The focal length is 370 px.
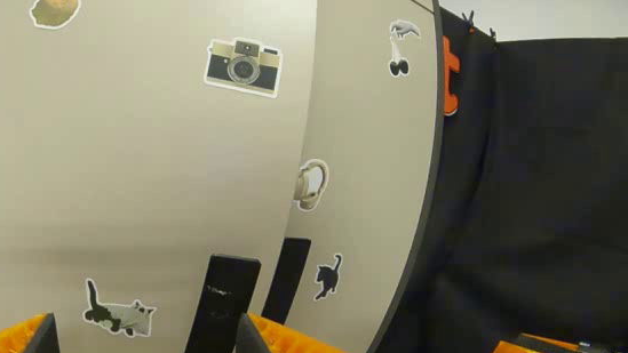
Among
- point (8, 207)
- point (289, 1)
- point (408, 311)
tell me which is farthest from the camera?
point (408, 311)

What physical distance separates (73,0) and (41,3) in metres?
0.019

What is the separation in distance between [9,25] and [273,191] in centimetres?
17.8

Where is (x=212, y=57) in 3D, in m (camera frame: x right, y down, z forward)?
(-0.049, -0.069, 0.174)

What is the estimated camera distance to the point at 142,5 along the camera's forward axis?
15.5cm

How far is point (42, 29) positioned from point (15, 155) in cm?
8.0

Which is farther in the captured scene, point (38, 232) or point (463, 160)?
point (463, 160)

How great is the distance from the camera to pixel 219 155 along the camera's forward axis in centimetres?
18.0

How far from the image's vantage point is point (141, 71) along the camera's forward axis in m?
0.159

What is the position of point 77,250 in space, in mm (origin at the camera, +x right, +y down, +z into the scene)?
(-116, 46, 154)

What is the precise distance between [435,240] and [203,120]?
83.9 centimetres

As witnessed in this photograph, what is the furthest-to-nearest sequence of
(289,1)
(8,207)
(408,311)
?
(408,311) → (289,1) → (8,207)

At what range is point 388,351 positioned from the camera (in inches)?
32.26

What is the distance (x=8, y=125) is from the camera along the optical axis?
132 mm

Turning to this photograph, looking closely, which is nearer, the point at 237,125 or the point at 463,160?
the point at 237,125

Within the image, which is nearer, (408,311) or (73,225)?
(73,225)

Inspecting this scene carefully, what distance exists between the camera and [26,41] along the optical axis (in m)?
0.131

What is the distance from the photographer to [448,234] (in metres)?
0.915

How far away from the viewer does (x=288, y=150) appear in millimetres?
196

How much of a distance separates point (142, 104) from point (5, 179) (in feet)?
0.283

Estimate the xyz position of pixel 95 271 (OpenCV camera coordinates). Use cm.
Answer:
(-10.8, 5.9, 15.9)

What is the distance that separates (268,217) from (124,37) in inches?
5.20

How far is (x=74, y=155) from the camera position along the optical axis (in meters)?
0.149
